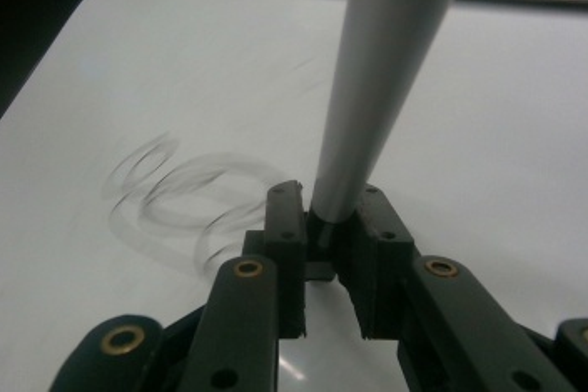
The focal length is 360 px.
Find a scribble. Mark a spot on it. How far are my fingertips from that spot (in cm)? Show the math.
Where the fingertips would meet: pixel (318, 212), depth ≈ 11.2 cm
Scribble: pixel (187, 206), depth ≈ 15.3 cm
Ahead = object depth − fingertip depth = 15.3 − 11.2 = 4.1 cm
Right of the fingertips ≈ -5.2 cm
Down from the fingertips ≈ 0.0 cm
Total distance = √(ahead² + right² + down²) = √(4.1² + (-5.2)² + 0.0²) = 6.6 cm
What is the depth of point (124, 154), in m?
0.184
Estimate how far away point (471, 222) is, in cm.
10.6
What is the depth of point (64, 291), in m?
0.168
